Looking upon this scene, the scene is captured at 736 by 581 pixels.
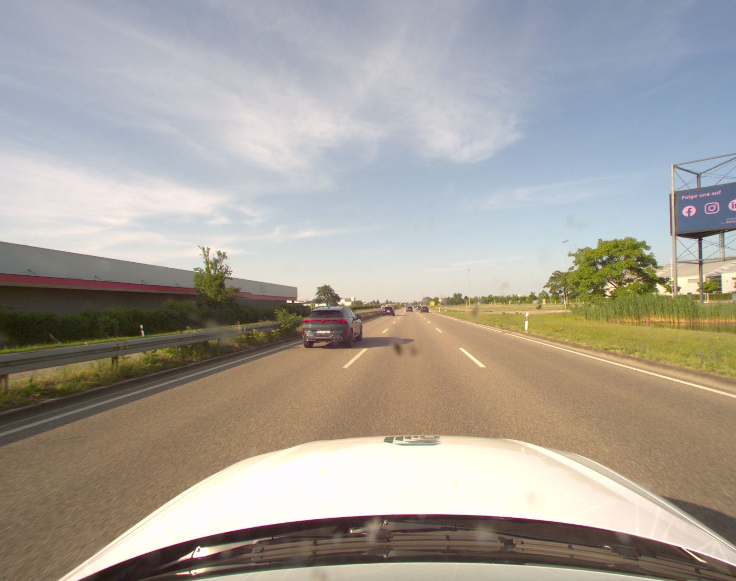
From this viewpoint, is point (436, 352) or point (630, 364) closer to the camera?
point (630, 364)

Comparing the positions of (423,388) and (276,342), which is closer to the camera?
(423,388)

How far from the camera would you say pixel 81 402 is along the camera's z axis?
6.38 metres

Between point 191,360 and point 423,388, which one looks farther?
point 191,360

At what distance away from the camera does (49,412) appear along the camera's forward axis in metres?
5.84

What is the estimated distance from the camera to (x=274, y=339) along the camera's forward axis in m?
15.0

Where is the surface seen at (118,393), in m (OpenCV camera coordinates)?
(-4.64, 1.94, 7.02)

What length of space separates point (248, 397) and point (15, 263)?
45518 mm

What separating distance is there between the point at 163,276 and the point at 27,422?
59.3m

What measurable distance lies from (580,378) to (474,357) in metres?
3.51

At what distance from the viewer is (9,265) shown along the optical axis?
37704 millimetres

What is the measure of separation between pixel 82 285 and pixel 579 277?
178ft

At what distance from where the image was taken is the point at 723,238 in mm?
30797

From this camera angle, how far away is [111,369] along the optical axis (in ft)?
25.4

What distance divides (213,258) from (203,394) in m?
52.8

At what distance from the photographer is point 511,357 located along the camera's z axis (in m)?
9.74

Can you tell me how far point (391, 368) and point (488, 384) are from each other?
8.92ft

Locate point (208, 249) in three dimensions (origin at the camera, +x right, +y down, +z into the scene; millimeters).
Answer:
(-23493, -5923, 55081)

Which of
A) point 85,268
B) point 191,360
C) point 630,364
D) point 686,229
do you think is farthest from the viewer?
point 85,268

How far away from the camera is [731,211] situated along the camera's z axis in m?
28.8

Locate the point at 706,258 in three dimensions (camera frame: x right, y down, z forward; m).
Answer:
(32.90, -3.08, 29.93)

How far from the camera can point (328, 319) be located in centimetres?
1191

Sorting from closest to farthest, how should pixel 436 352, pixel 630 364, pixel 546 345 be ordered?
pixel 630 364 → pixel 436 352 → pixel 546 345
